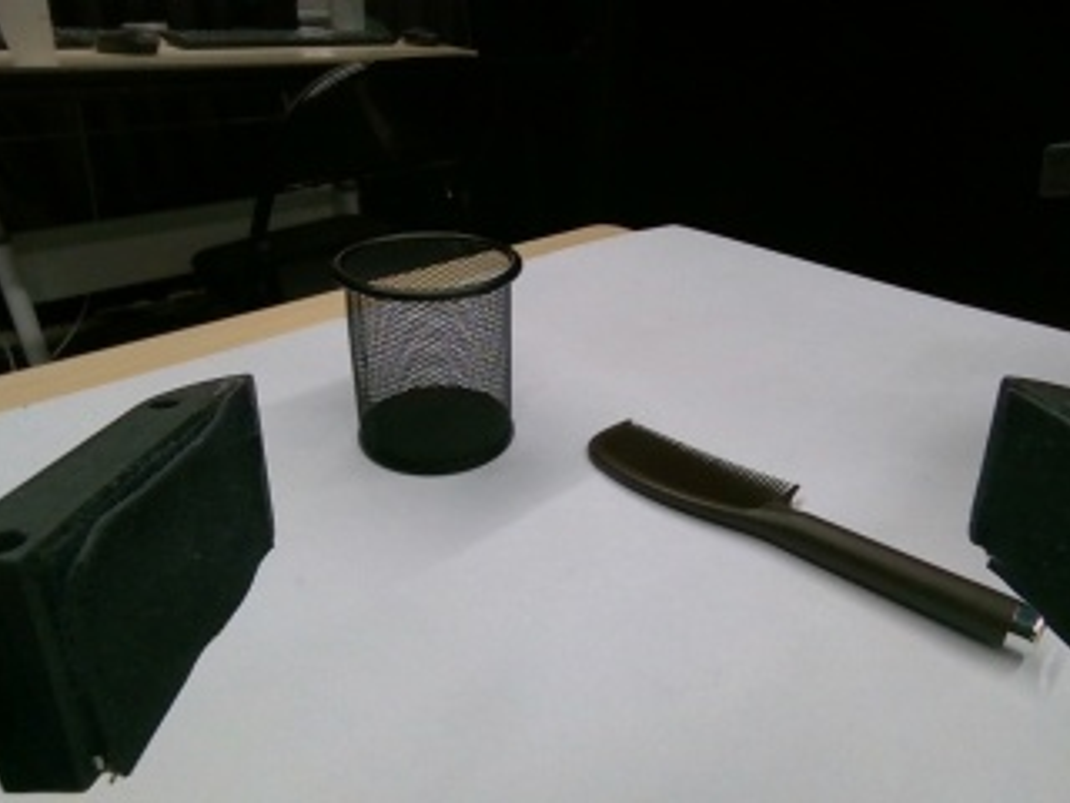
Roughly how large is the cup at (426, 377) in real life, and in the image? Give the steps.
True size ≈ 12.6 cm
Opposite edges: (426, 232), (426, 473)
Size in the image = 473 − 232 = 241 px
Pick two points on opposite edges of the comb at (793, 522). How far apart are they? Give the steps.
True size ≈ 21.2 cm
Opposite edges: (596, 437), (1041, 630)
Size in the image = √((1041 − 596)² + (630 − 437)²) = 485 px
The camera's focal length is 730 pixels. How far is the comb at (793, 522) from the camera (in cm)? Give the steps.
Depth = focal length × true size / size in the image = 730 × 21.2 / 485 = 31.9 cm
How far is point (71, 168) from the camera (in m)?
1.628
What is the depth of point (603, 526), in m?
0.335
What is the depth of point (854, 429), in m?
0.420
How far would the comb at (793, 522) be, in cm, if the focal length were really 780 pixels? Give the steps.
Depth = focal length × true size / size in the image = 780 × 21.2 / 485 = 34.1 cm
